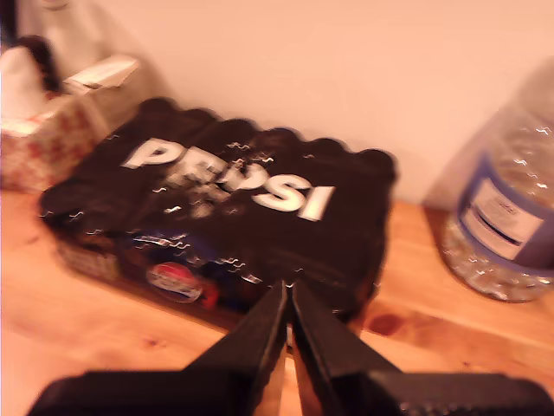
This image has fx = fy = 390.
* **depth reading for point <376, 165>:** 49.7 cm
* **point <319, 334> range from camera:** 9.3 cm
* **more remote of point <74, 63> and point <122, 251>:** point <74, 63>
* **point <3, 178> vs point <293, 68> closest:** point <293, 68>
